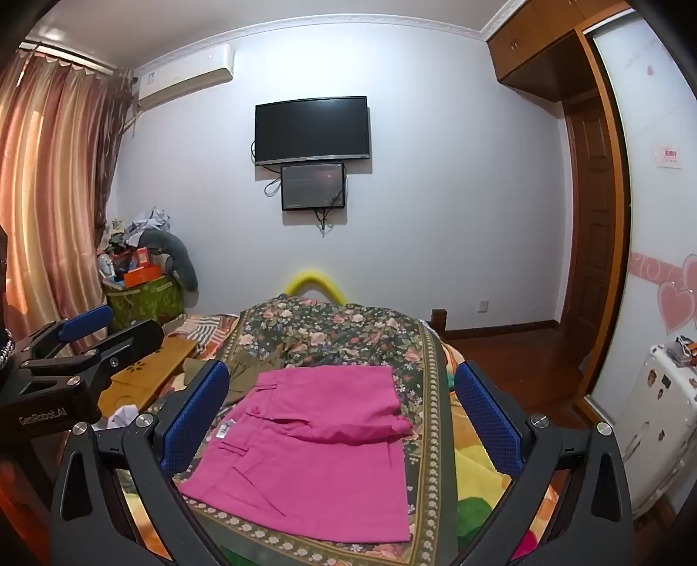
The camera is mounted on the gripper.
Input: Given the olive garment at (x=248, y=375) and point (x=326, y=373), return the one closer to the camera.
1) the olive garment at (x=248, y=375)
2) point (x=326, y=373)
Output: 2
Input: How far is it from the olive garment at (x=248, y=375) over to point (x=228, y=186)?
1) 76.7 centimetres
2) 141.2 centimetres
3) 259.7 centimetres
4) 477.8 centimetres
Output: 2
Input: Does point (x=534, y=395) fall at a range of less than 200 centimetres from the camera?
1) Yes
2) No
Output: 1
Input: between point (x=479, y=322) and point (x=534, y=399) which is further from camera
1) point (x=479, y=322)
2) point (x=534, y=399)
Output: 1
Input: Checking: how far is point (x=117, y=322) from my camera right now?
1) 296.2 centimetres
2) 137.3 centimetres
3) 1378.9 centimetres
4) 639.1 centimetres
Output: 2
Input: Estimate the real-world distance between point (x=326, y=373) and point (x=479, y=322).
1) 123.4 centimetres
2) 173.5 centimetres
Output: 2
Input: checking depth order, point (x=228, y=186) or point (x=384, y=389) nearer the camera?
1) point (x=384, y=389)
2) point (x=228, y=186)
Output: 1
